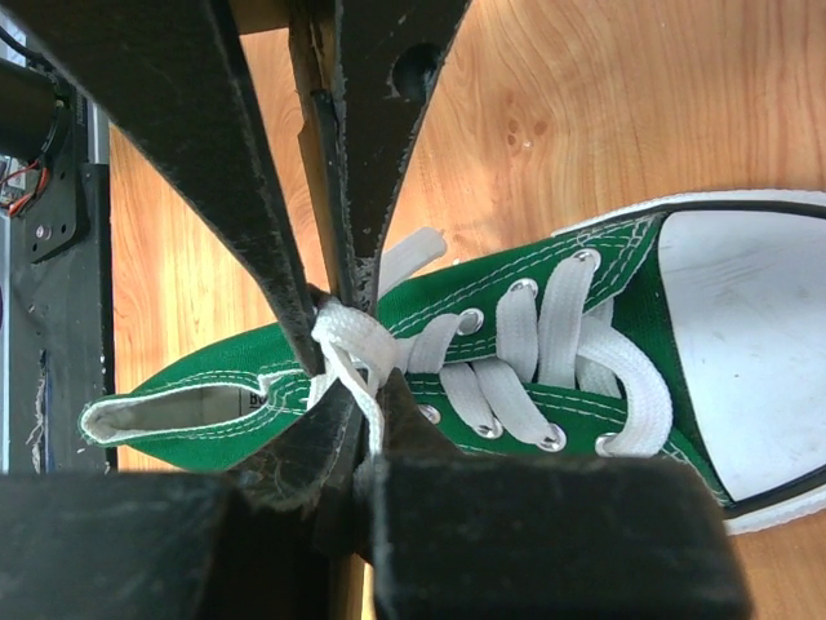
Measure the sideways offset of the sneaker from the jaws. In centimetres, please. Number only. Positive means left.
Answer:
-7.8
